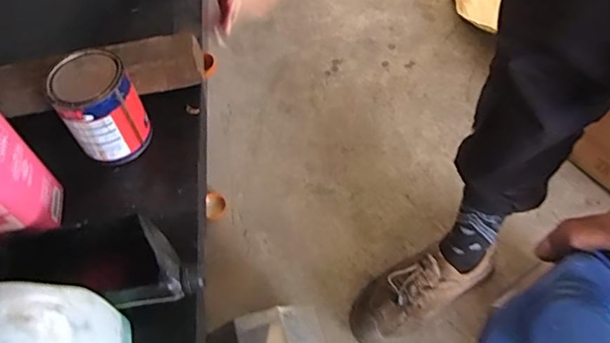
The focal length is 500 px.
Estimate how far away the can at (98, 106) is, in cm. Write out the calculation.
Edges: (71, 54), (126, 162)
Physical size ≈ 17.3 cm
Size in pixels = √((126 − 71)² + (162 − 54)²) = 121 px
Depth = focal length × physical size ÷ size in pixels = 500 × 17.3 ÷ 121 = 71.5 cm
